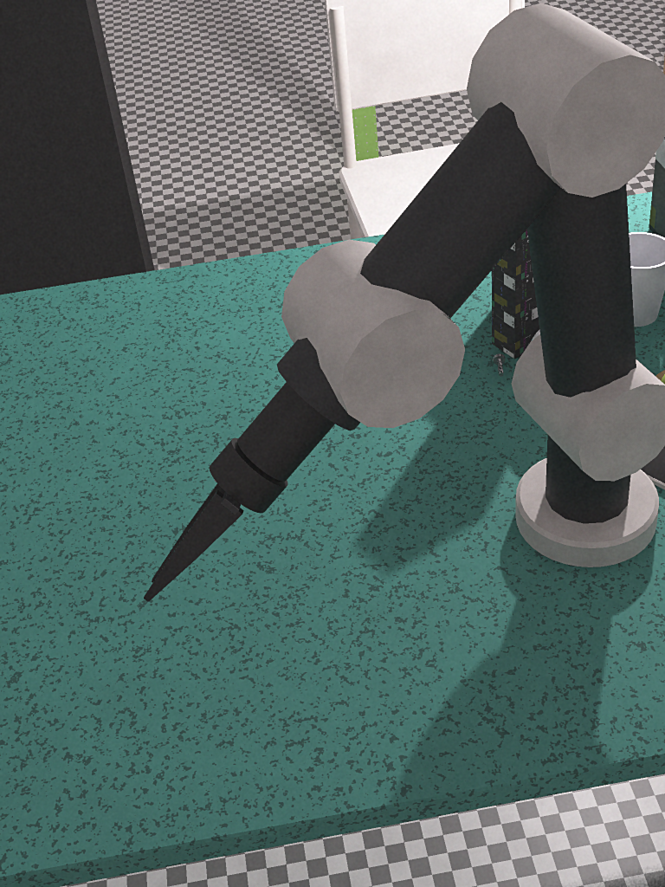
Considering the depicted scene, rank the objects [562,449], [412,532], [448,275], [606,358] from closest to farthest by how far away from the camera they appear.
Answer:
[448,275] → [606,358] → [562,449] → [412,532]

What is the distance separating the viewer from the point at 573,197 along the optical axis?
0.946m

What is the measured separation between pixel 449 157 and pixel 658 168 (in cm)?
73.8

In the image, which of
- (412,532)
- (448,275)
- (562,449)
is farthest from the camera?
(412,532)

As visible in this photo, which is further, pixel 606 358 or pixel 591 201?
pixel 606 358

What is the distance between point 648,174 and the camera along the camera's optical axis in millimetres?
3473

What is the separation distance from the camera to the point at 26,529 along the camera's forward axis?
4.321 feet

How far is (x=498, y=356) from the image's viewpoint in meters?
1.452

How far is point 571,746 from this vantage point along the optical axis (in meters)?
1.051

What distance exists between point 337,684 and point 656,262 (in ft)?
2.292

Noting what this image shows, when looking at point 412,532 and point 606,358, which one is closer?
point 606,358

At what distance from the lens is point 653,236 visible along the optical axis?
147.8 centimetres

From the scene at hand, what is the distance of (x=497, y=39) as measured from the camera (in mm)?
927

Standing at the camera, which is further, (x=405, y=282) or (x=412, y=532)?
(x=412, y=532)

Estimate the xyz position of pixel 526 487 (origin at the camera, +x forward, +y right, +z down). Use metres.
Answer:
(1.248, 0.199, 0.045)

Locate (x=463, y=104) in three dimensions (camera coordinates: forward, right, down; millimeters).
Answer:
(3909, 423, -1093)

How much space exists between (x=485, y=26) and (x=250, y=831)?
2006 millimetres

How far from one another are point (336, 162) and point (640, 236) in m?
2.317

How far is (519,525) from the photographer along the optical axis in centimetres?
124.2

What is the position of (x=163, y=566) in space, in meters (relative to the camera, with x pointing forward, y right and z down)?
(1.063, -0.148, 0.108)

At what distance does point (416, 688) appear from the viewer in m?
1.112

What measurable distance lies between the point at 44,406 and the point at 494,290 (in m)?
0.562

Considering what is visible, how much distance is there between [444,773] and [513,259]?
60.7 centimetres
